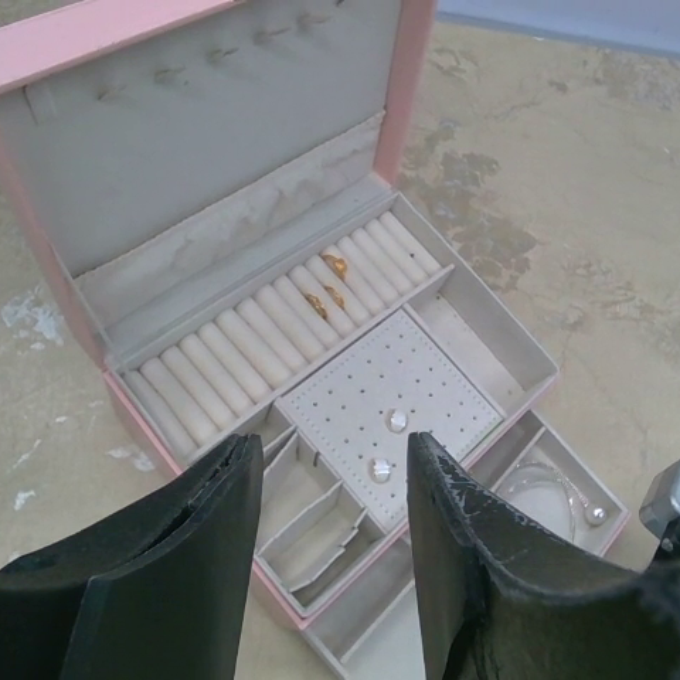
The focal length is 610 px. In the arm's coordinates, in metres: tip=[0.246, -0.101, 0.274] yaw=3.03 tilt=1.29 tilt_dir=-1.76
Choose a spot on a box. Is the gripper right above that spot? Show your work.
Box: pixel (190, 123)
Going straight down, the gripper lands at: (239, 562)
Offset right in the picture ≈ -0.053 m
Offset up in the picture ≈ 0.168 m
Picture right, in the arm's axes = (cos(yaw), sin(yaw)) = (cos(3.03), sin(3.03)) = (-0.994, 0.111)
Picture up, in the arm's axes = (-sin(yaw), cos(yaw)) = (-0.111, -0.994)
Move = offset right * picture right + offset up * picture up = -0.053 * (-0.994, 0.111) + 0.168 * (-0.111, -0.994) = (0.034, -0.173) m
New position = tip + move = (0.246, -0.101) + (0.034, -0.173) = (0.280, -0.274) m
Length of the move = sqrt(0.034^2 + (-0.173)^2) = 0.176 m
Lined up (within 0.02 m)? 0.176 >= 0.02, so no
